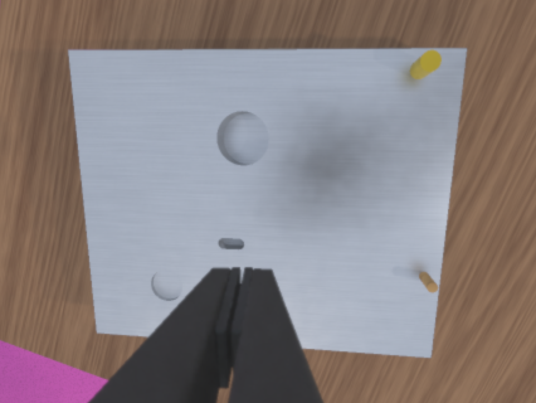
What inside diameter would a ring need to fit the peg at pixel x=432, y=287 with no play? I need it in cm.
About 0.6 centimeters
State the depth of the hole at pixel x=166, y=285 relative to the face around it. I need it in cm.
About 0.3 centimeters
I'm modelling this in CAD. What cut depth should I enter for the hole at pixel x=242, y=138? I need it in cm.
About 1.4 centimeters
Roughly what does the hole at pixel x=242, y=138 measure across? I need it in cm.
About 2.9 centimeters
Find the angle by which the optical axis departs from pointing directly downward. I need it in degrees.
About 13 degrees
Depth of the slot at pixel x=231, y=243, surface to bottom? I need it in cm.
About 0.9 centimeters
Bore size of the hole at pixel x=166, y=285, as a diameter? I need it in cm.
About 2.0 centimeters
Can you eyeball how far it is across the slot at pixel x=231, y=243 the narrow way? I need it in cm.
About 0.7 centimeters
